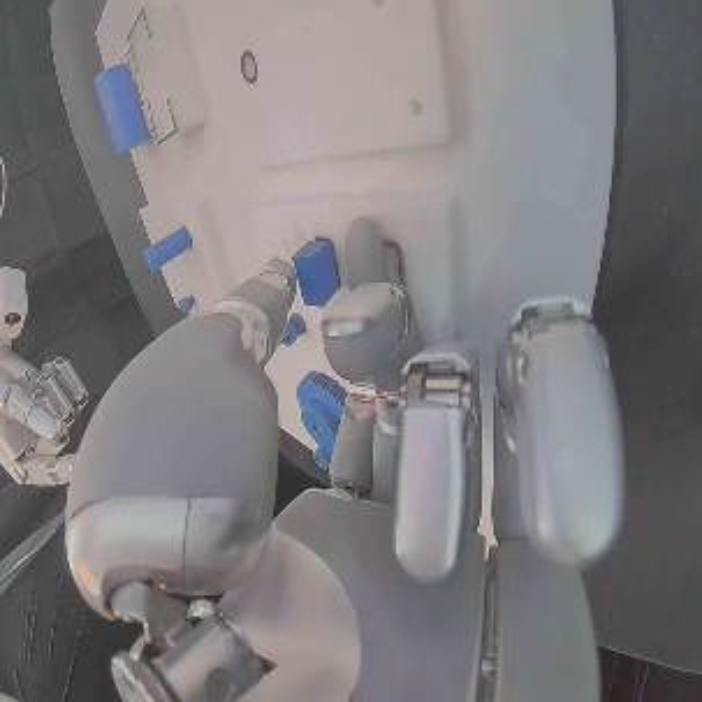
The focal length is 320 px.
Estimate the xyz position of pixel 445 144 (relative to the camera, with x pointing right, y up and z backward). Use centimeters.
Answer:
(3.3, 5.4, -9.3)

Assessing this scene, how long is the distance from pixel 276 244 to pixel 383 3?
11.7 cm

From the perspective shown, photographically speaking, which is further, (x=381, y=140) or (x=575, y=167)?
(x=381, y=140)

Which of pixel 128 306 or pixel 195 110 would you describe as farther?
pixel 128 306

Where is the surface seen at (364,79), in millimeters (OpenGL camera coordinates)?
(6, 73, -90)

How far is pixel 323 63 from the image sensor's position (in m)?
0.09

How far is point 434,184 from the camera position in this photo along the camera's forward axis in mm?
103

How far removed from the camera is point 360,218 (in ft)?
0.40

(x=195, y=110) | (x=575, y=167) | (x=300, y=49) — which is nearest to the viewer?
(x=575, y=167)

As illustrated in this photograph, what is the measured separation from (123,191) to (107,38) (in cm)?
19.3

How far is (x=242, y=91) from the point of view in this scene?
0.409 ft

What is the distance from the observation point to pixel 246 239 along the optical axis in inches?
7.53

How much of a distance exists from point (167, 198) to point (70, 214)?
0.90m

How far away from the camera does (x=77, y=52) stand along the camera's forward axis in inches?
9.75

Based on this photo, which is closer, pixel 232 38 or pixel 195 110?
pixel 232 38

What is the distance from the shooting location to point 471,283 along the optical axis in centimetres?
11.4

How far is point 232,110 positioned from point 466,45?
0.394 feet

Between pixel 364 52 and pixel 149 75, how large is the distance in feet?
0.52

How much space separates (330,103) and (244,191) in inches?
3.38

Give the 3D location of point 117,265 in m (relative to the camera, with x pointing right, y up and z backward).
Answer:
(-0.854, 0.240, -0.919)

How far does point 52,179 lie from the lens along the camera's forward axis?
62.0cm

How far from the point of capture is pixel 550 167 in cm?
7.8

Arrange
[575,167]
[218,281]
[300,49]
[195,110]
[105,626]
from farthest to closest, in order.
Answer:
1. [105,626]
2. [218,281]
3. [195,110]
4. [300,49]
5. [575,167]
